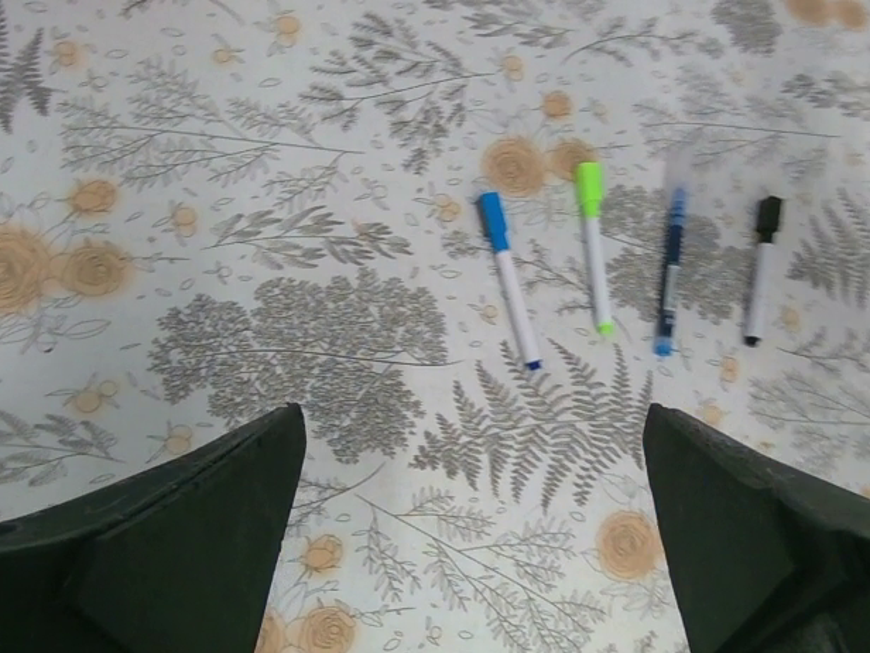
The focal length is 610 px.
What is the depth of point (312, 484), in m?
0.32
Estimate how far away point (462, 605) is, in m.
0.33
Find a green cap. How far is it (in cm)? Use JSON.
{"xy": [588, 175], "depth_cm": 37.5}
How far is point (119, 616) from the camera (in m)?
0.07
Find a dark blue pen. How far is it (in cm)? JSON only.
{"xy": [665, 325], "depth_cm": 38.0}
